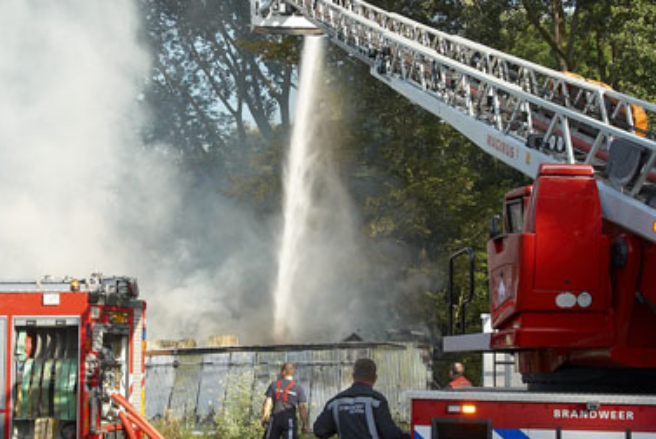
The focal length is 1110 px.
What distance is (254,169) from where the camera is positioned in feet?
114

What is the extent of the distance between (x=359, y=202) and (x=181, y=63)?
40.6 ft

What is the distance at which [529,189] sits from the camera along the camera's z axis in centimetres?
705

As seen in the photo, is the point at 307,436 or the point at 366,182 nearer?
the point at 307,436

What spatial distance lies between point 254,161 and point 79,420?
2230 cm

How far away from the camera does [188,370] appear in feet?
67.1

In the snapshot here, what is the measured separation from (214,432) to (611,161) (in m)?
12.2

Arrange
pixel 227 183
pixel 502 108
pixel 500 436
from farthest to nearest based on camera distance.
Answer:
pixel 227 183 > pixel 502 108 > pixel 500 436

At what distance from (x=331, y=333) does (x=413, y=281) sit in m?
2.82

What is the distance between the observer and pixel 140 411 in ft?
45.6

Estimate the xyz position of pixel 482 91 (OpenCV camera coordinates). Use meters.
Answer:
(1.66, -1.37, 11.89)

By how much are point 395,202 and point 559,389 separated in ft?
72.0

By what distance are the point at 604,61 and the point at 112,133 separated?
1676 cm

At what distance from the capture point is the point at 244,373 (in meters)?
20.3

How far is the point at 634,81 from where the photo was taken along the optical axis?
63.8ft

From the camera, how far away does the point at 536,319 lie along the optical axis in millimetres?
6864

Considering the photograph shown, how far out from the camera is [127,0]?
36078 millimetres

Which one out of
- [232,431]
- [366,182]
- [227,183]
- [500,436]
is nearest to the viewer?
[500,436]

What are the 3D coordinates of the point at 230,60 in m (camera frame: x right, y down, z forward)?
(-3.55, -5.80, 40.36)

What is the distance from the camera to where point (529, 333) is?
22.6ft

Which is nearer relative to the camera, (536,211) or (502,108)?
(536,211)

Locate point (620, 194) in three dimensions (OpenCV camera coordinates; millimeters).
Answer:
(1832, -158, 6972)
